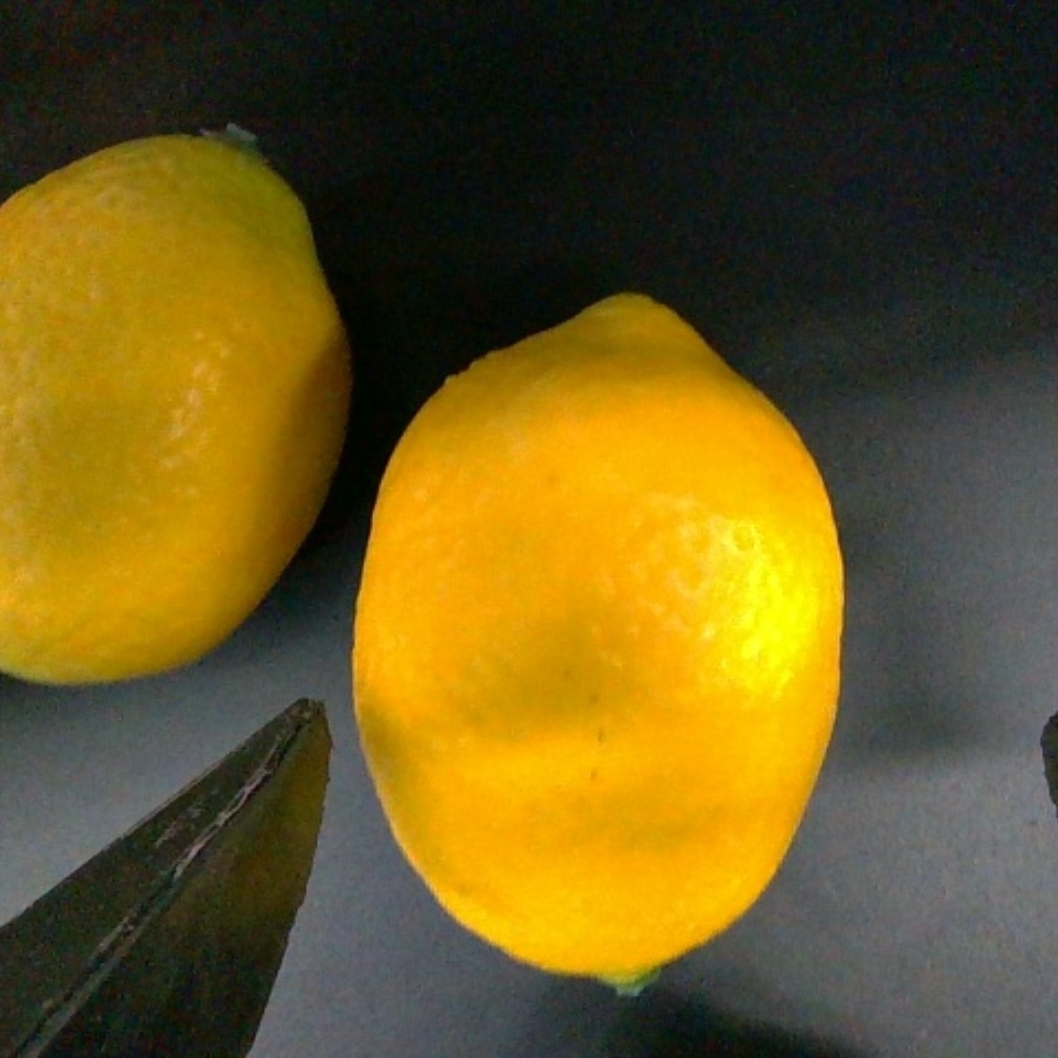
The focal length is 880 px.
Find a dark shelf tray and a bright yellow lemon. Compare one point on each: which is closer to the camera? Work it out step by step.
Dark shelf tray: pixel (1052, 441), depth ≈ 14.2 cm
Bright yellow lemon: pixel (598, 640), depth ≈ 9.1 cm
Comparison: 9.1 < 14.2
Closer to the camera: bright yellow lemon
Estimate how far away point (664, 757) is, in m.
0.093
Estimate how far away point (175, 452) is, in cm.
11.0
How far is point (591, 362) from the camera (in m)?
0.100
